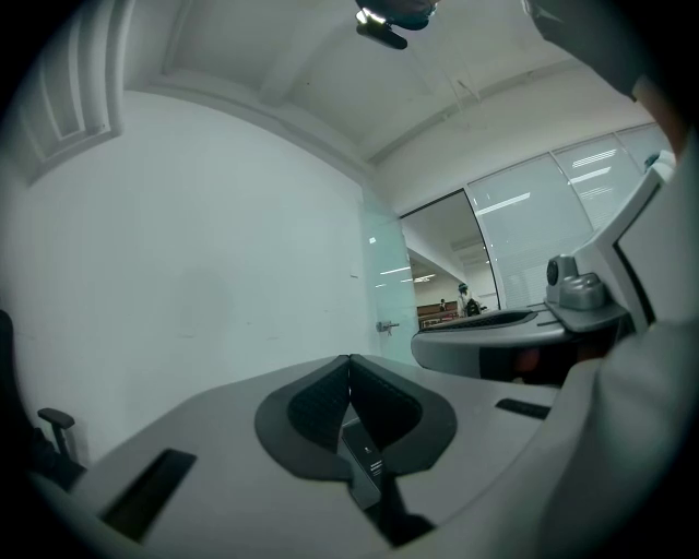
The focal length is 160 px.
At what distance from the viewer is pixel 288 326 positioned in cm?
86.5

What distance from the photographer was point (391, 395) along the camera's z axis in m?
0.06

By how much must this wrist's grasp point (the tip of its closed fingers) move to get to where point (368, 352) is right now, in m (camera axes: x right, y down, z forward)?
(0.155, 0.552, 1.133)

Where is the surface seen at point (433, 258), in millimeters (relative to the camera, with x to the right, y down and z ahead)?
(1775, -383, 3225)

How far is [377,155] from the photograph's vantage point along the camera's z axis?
225.4cm

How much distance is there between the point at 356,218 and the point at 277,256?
90.8 centimetres

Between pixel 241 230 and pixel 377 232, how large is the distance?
1280 millimetres

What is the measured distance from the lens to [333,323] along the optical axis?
3.557 feet

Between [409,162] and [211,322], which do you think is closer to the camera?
[211,322]

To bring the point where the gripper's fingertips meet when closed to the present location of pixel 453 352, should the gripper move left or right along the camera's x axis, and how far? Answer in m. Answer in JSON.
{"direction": "right", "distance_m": 0.056}

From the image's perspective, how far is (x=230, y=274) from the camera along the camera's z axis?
2.338ft

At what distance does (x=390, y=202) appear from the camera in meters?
2.20

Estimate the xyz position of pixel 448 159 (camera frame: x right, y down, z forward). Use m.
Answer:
(1.229, -1.434, 1.595)

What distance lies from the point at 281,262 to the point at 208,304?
0.45 meters

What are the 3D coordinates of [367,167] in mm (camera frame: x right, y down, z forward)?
(304, -1717, 2316)

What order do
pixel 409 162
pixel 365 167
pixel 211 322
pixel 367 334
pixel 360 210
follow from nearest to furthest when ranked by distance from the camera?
pixel 211 322
pixel 367 334
pixel 360 210
pixel 409 162
pixel 365 167

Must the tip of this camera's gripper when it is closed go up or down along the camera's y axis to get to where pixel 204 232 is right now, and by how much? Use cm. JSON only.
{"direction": "up", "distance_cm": 27.3}

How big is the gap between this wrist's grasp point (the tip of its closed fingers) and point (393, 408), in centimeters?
5.0

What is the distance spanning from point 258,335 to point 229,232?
1.826 ft

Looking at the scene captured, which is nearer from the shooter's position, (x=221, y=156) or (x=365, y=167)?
(x=221, y=156)

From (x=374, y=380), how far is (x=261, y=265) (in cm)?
90.6

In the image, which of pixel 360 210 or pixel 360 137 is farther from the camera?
pixel 360 137

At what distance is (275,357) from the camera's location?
76.5 cm

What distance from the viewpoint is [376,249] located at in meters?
1.60

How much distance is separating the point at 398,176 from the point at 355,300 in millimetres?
1962

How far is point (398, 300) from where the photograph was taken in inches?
65.51

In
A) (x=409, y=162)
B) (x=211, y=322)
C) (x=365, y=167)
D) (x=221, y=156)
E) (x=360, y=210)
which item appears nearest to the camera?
(x=211, y=322)
